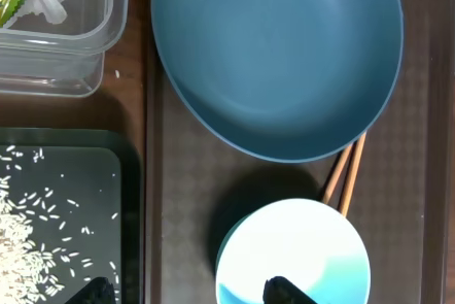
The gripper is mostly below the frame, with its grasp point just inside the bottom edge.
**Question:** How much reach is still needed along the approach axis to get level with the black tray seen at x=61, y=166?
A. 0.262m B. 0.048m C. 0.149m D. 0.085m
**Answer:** C

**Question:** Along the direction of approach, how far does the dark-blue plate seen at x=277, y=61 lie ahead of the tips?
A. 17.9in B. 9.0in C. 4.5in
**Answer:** B

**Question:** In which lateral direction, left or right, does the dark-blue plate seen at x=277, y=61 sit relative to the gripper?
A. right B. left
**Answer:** A

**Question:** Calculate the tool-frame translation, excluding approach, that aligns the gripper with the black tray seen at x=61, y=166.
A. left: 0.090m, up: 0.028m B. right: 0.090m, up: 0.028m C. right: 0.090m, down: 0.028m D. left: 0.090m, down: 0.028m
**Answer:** D

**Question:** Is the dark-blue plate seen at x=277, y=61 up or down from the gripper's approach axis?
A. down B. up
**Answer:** B

